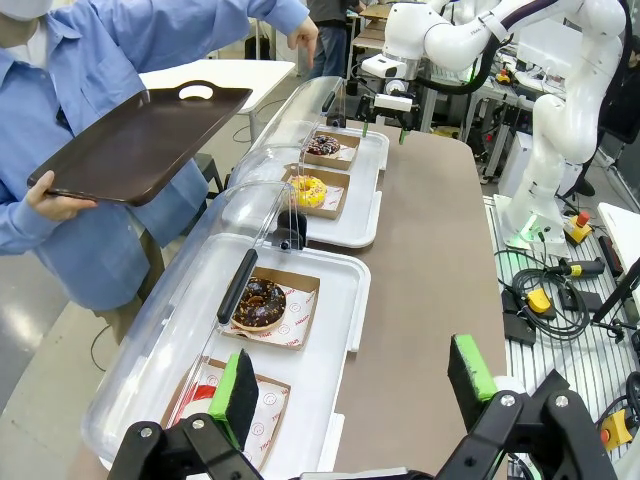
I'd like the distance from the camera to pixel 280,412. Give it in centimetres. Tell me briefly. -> 46.0 centimetres.
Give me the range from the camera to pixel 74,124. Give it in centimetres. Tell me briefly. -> Depth: 49.2 centimetres.
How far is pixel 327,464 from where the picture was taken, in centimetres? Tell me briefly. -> It's roughly 41.5 centimetres from the lens.
